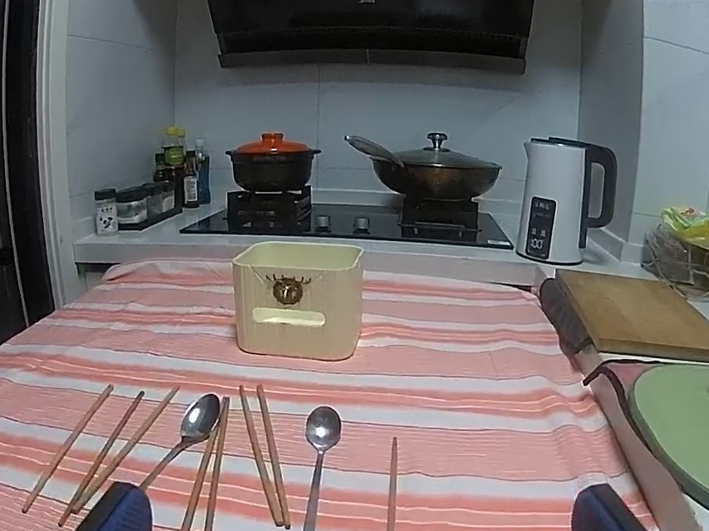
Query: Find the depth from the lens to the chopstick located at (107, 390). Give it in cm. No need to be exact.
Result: 57 centimetres.
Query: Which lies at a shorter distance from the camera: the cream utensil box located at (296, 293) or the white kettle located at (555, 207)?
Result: The cream utensil box.
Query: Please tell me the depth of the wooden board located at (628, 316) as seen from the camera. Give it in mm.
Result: 632 millimetres.
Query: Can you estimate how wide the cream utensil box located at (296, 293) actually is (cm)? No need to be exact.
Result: 17 centimetres.
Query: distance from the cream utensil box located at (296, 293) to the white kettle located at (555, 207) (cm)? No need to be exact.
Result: 56 centimetres.
